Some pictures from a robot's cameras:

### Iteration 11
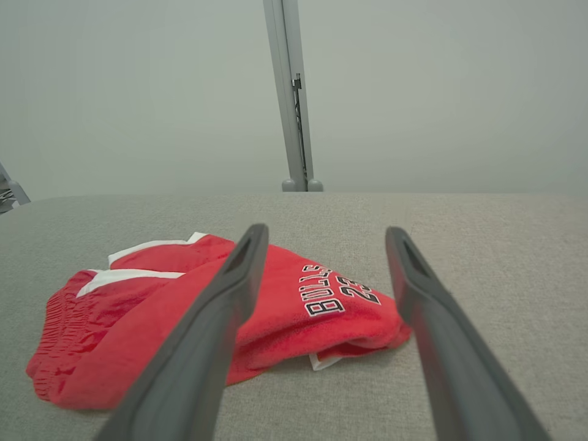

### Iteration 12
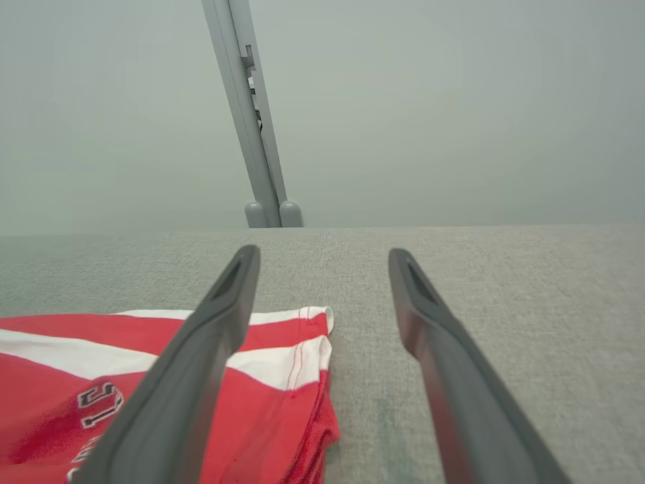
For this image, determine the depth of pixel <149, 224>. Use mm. Around 700 millimeters.
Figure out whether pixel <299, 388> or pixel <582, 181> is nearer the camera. Pixel <299, 388>.
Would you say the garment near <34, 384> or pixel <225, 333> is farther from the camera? The garment near <34, 384>.
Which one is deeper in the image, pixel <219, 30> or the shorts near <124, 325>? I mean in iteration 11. Pixel <219, 30>.
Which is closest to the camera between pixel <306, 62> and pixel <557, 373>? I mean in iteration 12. Pixel <557, 373>.
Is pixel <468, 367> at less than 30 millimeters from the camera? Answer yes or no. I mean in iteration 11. No.
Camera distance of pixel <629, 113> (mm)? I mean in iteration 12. Around 418 millimeters.
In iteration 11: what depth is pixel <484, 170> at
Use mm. Around 643 millimeters.
